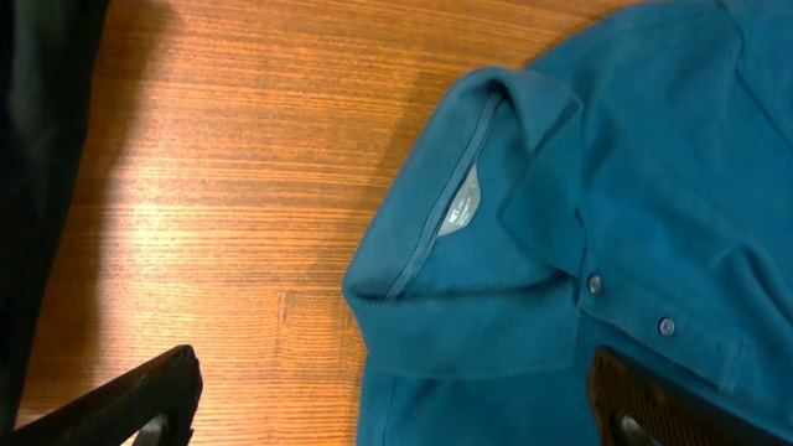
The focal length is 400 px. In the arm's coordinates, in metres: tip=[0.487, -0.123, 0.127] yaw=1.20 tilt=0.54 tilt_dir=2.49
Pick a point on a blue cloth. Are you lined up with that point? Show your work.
Blue cloth: at (626, 138)
Going straight down, the gripper lands at: (357, 299)
Gap right in the picture ≈ 0.170 m
Gap up in the picture ≈ 0.099 m
Picture right, in the arm's axes = (cos(yaw), sin(yaw)) = (cos(1.20), sin(1.20)) = (0.362, 0.932)
Picture up, in the arm's axes = (-sin(yaw), cos(yaw)) = (-0.932, 0.362)
Move = gap right × picture right + gap up × picture up = 0.170 × (0.362, 0.932) + 0.099 × (-0.932, 0.362) = (-0.031, 0.194) m
New position = tip + move = (0.487, -0.123) + (-0.031, 0.194) = (0.456, 0.071) m
Distance to move = √((-0.031)² + 0.194²) = 0.196 m
Lined up (within 0.02 m)? 0.196 ≥ 0.02, so no
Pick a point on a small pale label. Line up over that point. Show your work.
Small pale label: at (464, 206)
Going straight down, the gripper lands at: (357, 299)
Gap right in the picture ≈ 0.061 m
Gap up in the picture ≈ 0.053 m
Picture right, in the arm's axes = (cos(yaw), sin(yaw)) = (cos(1.20), sin(1.20)) = (0.362, 0.932)
Picture up, in the arm's axes = (-sin(yaw), cos(yaw)) = (-0.932, 0.362)
Move = gap right × picture right + gap up × picture up = 0.061 × (0.362, 0.932) + 0.053 × (-0.932, 0.362) = (-0.027, 0.076) m
New position = tip + move = (0.487, -0.123) + (-0.027, 0.076) = (0.460, -0.047) m
Distance to move = √((-0.027)² + 0.076²) = 0.081 m
Lined up before the move (within 0.02 m)? 0.081 ≥ 0.02, so no
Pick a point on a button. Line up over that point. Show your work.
Button: at (664, 323)
Going straight down, the gripper lands at: (357, 299)
Gap right in the picture ≈ 0.190 m
Gap up in the picture ≈ -0.017 m
Picture right, in the arm's axes = (cos(yaw), sin(yaw)) = (cos(1.20), sin(1.20)) = (0.362, 0.932)
Picture up, in the arm's axes = (-sin(yaw), cos(yaw)) = (-0.932, 0.362)
Move = gap right × picture right + gap up × picture up = 0.190 × (0.362, 0.932) + (-0.017) × (-0.932, 0.362) = (0.085, 0.171) m
New position = tip + move = (0.487, -0.123) + (0.085, 0.171) = (0.572, 0.048) m
Distance to move = √(0.085² + 0.171²) = 0.191 m
Lined up before the move (within 0.02 m)? 0.191 ≥ 0.02, so no
